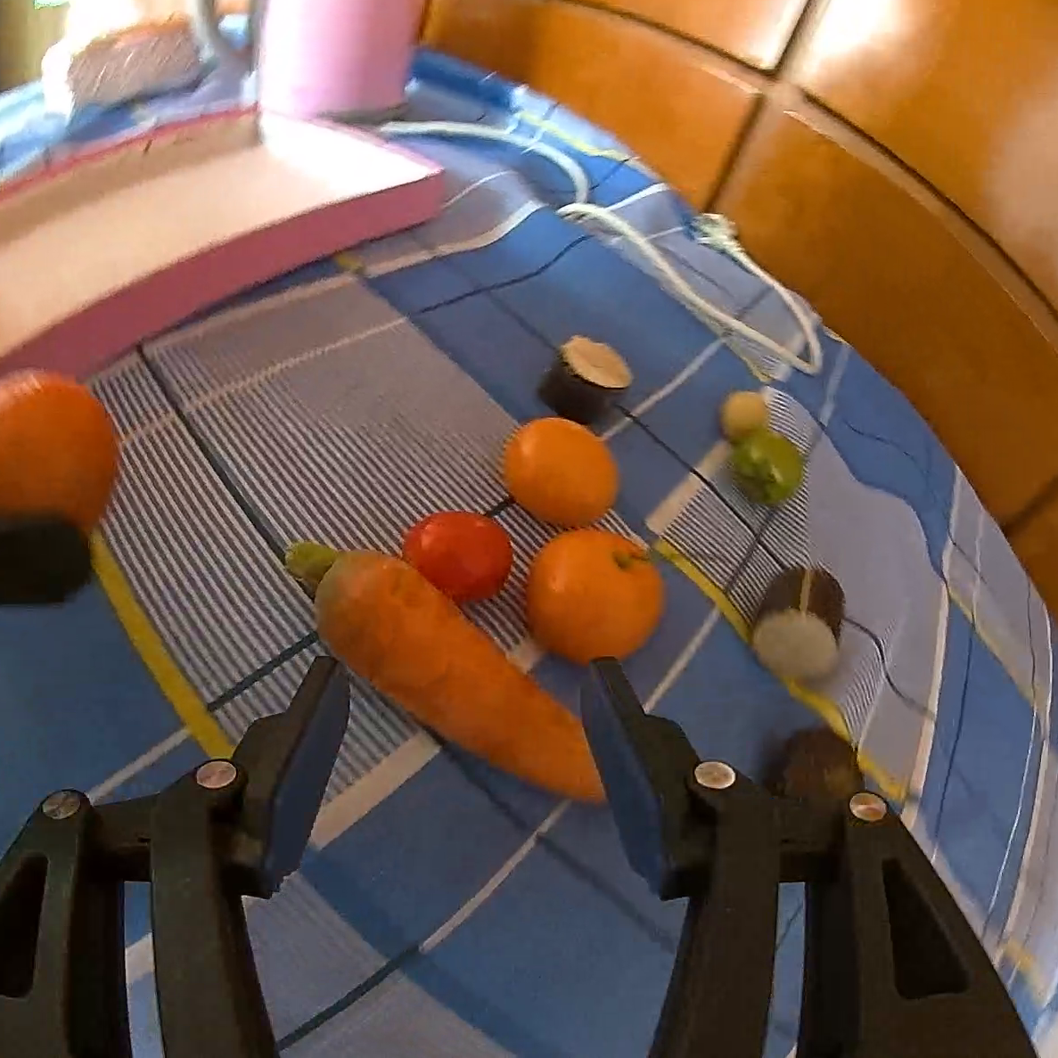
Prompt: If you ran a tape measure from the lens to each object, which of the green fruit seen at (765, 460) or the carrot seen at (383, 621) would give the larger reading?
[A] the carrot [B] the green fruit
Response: B

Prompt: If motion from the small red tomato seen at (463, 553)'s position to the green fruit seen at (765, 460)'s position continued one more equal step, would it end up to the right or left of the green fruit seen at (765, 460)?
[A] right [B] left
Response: A

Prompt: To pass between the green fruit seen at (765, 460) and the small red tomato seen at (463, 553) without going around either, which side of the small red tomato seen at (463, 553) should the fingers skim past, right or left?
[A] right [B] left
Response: A

